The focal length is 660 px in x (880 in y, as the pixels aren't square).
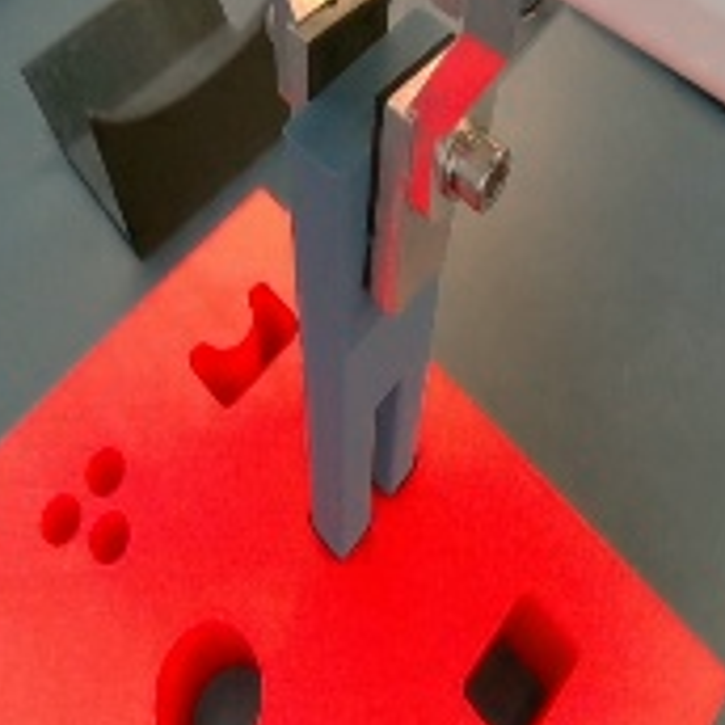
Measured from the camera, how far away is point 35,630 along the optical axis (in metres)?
0.218

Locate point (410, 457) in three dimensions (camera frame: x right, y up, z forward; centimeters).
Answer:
(1.6, -2.4, 22.8)

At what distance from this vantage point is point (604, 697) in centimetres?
20.9

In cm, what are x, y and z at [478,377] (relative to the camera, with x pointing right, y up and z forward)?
(5.4, -0.5, 31.2)

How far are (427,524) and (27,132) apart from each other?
301 mm

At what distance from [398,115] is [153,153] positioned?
0.228 metres

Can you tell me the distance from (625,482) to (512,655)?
80 mm

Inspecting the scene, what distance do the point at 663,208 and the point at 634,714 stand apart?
0.697ft

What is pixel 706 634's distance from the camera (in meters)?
0.266

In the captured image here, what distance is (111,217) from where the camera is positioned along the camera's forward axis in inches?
13.75

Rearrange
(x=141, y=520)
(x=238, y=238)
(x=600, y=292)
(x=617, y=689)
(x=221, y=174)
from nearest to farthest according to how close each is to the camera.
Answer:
(x=617, y=689) → (x=141, y=520) → (x=238, y=238) → (x=600, y=292) → (x=221, y=174)

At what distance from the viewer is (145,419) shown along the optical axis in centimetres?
24.9

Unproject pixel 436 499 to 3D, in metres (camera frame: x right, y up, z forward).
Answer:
(0.026, -0.036, 0.236)

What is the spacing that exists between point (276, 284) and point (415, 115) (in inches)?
6.51

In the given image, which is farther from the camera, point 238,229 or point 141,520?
point 238,229

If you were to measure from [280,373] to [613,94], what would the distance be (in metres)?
0.244

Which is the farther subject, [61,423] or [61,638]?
[61,423]

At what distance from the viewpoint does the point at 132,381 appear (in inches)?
10.05

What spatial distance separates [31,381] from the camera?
31.2 cm

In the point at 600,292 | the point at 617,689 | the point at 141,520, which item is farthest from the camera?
the point at 600,292

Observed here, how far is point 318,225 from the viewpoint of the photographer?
0.136 metres

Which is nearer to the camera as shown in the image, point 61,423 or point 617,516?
point 61,423

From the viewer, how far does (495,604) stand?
0.724 feet
